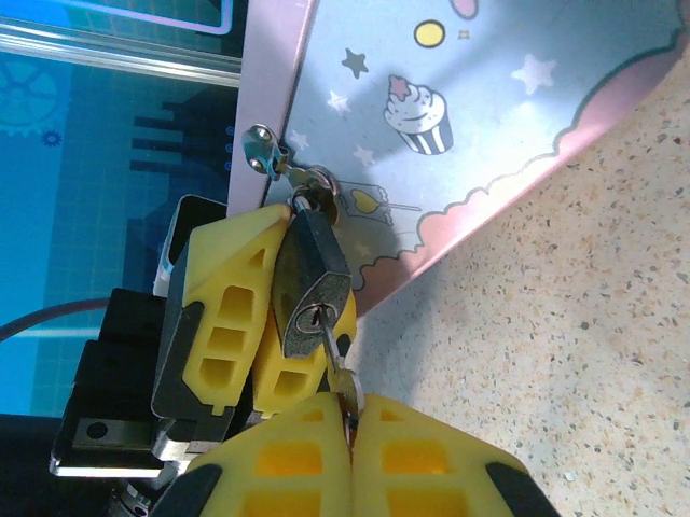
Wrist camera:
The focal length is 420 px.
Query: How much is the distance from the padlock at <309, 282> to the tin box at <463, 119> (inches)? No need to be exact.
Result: 2 inches
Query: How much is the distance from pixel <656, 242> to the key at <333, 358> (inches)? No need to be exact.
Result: 5 inches
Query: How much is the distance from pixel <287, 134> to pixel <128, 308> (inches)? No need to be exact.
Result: 4 inches
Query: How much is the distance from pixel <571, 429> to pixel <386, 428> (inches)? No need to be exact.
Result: 5 inches
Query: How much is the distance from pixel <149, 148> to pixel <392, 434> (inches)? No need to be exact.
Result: 32 inches
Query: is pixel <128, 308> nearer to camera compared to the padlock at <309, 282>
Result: Nope
